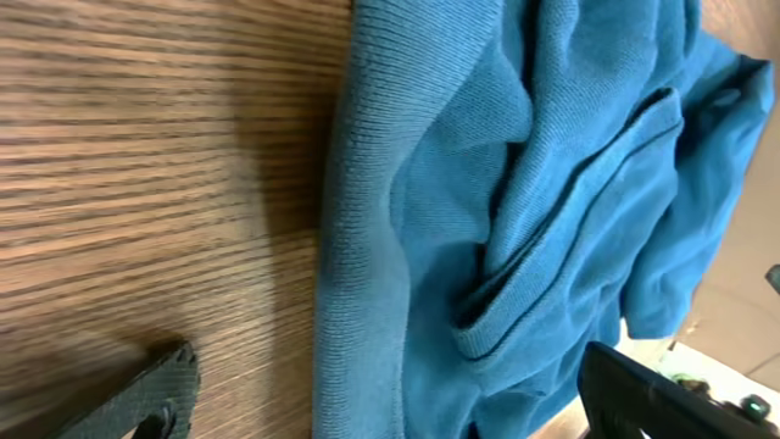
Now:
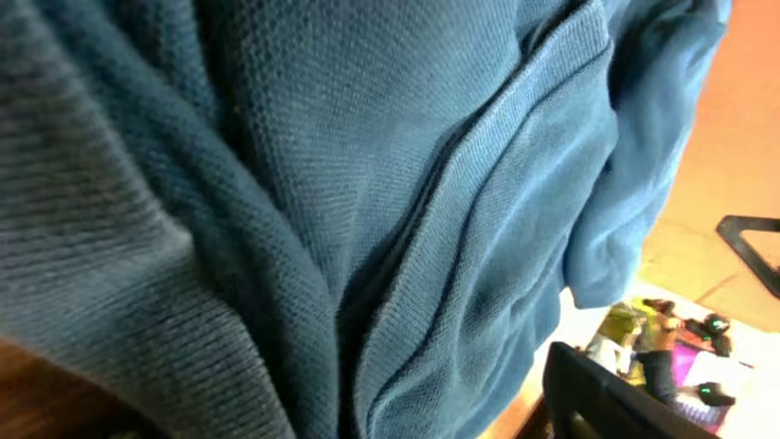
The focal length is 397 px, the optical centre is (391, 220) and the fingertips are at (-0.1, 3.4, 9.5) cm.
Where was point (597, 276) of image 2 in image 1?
[651, 310]
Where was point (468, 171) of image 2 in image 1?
[588, 188]
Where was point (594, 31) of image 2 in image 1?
[671, 112]
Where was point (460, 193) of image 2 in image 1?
[581, 200]
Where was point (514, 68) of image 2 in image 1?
[621, 130]
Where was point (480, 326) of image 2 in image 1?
[583, 291]
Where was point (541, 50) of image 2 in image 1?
[637, 121]
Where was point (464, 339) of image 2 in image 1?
[572, 299]
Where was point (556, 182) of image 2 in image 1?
[636, 211]
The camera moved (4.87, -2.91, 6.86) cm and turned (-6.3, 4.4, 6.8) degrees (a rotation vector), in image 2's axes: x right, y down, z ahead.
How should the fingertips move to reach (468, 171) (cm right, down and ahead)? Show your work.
Match in image 1: (588, 188)
Lens distortion: small
With the camera's turn undone = (588, 188) rotated by (6.3, -4.4, -6.8) degrees = (547, 124)
Parallax in x = 547 - 468 = 79 px
Pixels from centre = 547 - 391 = 156 px
Depth = (focal length × move right - pixels from centre × move ahead) / parallax = (397 × 4.87 - 156 × 6.86) / 79 = (1933.39 - 1070.16) / 79 = 863.23 / 79 = 10.9 cm
Right of the camera = (x - centre x) × depth / focal length = (468 - 391) × 10.9 / 397 = 2.1 cm
Down from the camera = (y - centre y) × depth / focal length = (171 - 220) × 10.9 / 397 = -1.3 cm
From the fingertips = (right, down, depth) - fingertips = (2.1, -1.3, 10.9) - (-0.1, 3.4, 9.5) = (2.2, -4.7, 1.4) cm
Would closing now pinch that exact spot? no
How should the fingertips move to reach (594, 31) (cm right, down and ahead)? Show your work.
Match in image 1: (671, 112)
Lens distortion: small
With the camera's turn undone = (671, 112) rotated by (6.3, -4.4, -6.8) degrees = (621, 39)
Parallax in x = 621 - 594 = 27 px
Pixels from centre = 621 - 391 = 230 px
Depth = (focal length × move right - pixels from centre × move ahead) / parallax = (397 × 4.87 - 230 × 6.86) / 27 = (1933.39 - 1577.8) / 27 = 355.59 / 27 = 13.2 cm
Right of the camera = (x - centre x) × depth / focal length = (594 - 391) × 13.2 / 397 = 6.7 cm
Down from the camera = (y - centre y) × depth / focal length = (31 - 220) × 13.2 / 397 = -6.3 cm
From the fingertips = (right, down, depth) - fingertips = (6.7, -6.3, 13.2) - (-0.1, 3.4, 9.5) = (6.8, -9.7, 3.7) cm
Would closing now pinch that exact spot? no
